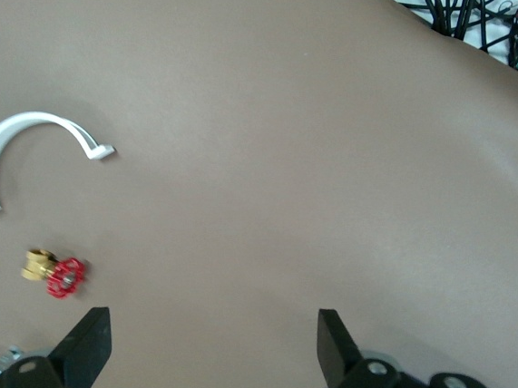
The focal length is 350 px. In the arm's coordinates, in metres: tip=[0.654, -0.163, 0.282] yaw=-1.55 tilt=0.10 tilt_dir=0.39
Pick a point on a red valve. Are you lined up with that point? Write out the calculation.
Red valve: pixel (66, 276)
Going straight down, the gripper lands at: (237, 245)
Gap right in the picture ≈ -0.208 m
Gap up in the picture ≈ -0.031 m
Picture right, in the arm's axes = (cos(yaw), sin(yaw)) = (cos(-1.55), sin(-1.55)) = (0.021, -1.000)
Picture up, in the arm's axes = (-sin(yaw), cos(yaw)) = (1.000, 0.021)
Move = gap right × picture right + gap up × picture up = -0.208 × (0.021, -1.000) + (-0.031) × (1.000, 0.021) = (-0.035, 0.207) m
Target = tip + move = (0.654, -0.163) + (-0.035, 0.207) = (0.619, 0.044) m
Distance to move = √((-0.035)² + 0.207²) = 0.210 m
Lined up (within 0.02 m)? 0.210 ≥ 0.02, so no
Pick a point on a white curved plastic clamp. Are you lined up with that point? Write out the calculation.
White curved plastic clamp: pixel (6, 130)
Going straight down, the gripper lands at: (237, 245)
Gap right in the picture ≈ -0.291 m
Gap up in the picture ≈ 0.154 m
Picture right, in the arm's axes = (cos(yaw), sin(yaw)) = (cos(-1.55), sin(-1.55)) = (0.021, -1.000)
Picture up, in the arm's axes = (-sin(yaw), cos(yaw)) = (1.000, 0.021)
Move = gap right × picture right + gap up × picture up = -0.291 × (0.021, -1.000) + 0.154 × (1.000, 0.021) = (0.148, 0.294) m
Target = tip + move = (0.654, -0.163) + (0.148, 0.294) = (0.802, 0.131) m
Distance to move = √(0.148² + 0.294²) = 0.329 m
Lined up (within 0.02 m)? 0.329 ≥ 0.02, so no
